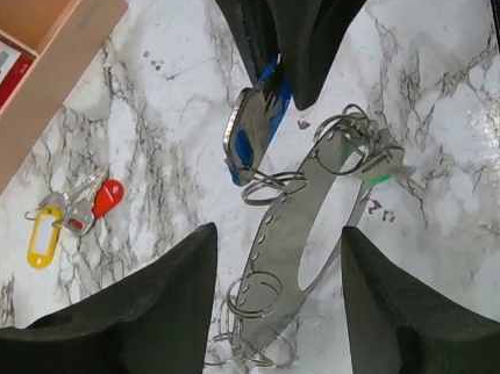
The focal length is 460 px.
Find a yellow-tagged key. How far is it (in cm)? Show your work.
Position in the image: (43, 243)
Edges: (37, 269), (51, 206)
Size in the image = √((51 - 37)² + (269 - 206)²) = 65 px
True size ≈ 4.9 cm
Distance = focal length · true size / size in the image = 460 · 4.9 / 65 = 34.7 cm
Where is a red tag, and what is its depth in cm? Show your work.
Position in the image: (111, 194)
Edges: (98, 217), (116, 181)
Size in the image = √((116 - 98)² + (217 - 181)²) = 40 px
True size ≈ 3.1 cm
Distance = focal length · true size / size in the image = 460 · 3.1 / 40 = 35.6 cm
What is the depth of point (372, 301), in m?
0.087
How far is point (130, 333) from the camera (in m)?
0.073
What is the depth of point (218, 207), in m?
0.329
